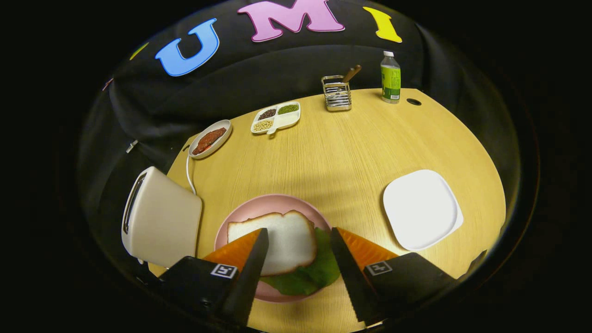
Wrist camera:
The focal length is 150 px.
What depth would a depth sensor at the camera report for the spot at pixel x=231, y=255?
0.09 m

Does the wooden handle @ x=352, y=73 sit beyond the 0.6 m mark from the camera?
no

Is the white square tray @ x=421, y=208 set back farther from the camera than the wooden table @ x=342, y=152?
no

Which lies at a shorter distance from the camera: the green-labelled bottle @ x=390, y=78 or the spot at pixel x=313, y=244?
the spot at pixel x=313, y=244

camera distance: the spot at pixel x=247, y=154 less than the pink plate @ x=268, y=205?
no

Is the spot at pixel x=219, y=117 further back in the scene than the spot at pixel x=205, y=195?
yes

